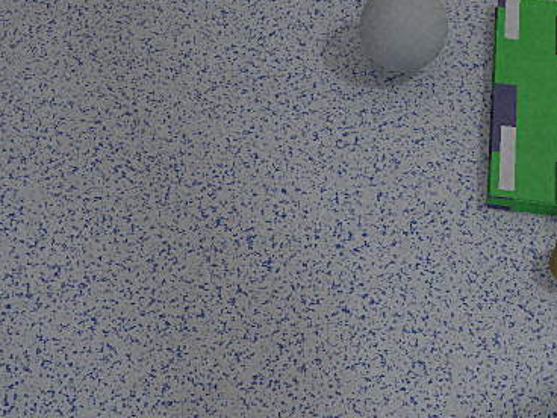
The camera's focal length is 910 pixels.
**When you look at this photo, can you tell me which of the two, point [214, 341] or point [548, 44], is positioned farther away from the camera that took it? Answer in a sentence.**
Point [548, 44] is more distant.

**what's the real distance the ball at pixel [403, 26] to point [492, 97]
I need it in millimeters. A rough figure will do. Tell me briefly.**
Looks like 81 mm.

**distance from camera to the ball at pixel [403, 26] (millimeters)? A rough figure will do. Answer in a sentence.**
The camera is 560 mm from the ball at pixel [403, 26].

